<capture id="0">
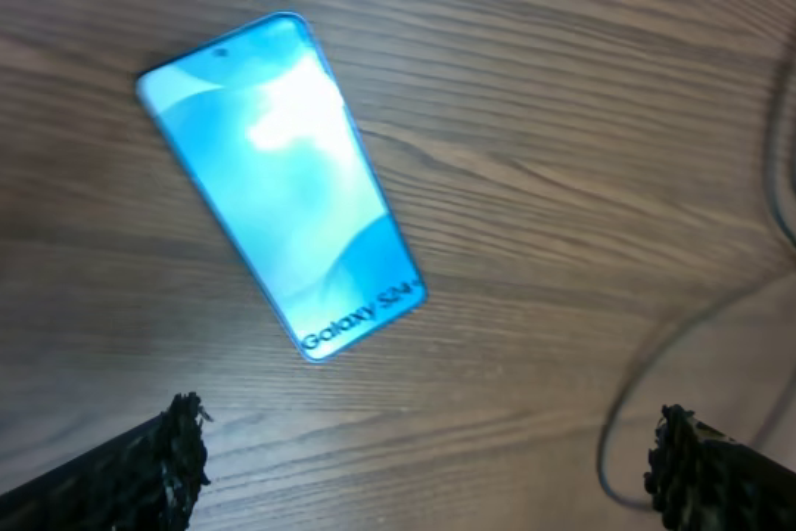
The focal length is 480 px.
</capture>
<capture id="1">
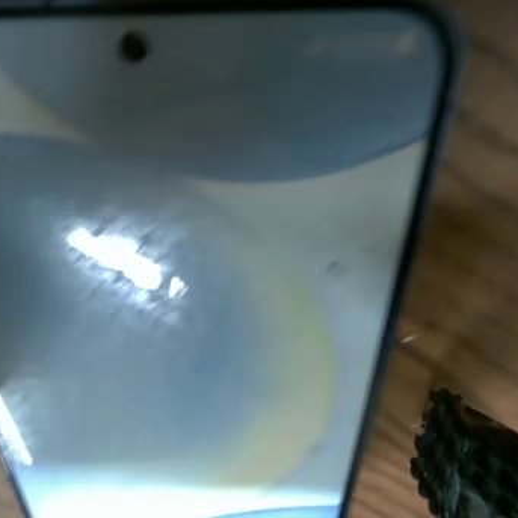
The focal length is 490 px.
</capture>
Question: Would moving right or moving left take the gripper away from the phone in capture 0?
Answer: right

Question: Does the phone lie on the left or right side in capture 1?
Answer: left

